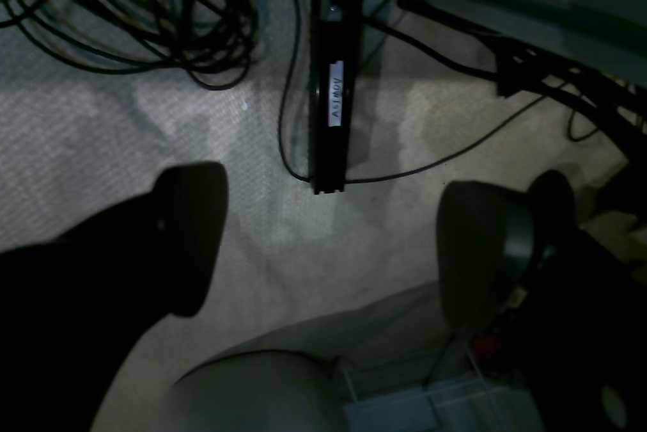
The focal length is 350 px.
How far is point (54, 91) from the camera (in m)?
0.530
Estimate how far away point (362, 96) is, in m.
0.684
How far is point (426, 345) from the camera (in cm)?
154.6
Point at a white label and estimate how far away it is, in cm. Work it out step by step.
Position in the image: (335, 96)
Edges: (334, 126), (337, 60)
Size in the image = sqrt((337 - 334)^2 + (126 - 60)^2) = 66 px
Real size: about 10.8 cm
Depth = focal length * real size / size in the image = 350 * 10.8 / 66 = 57.3 cm
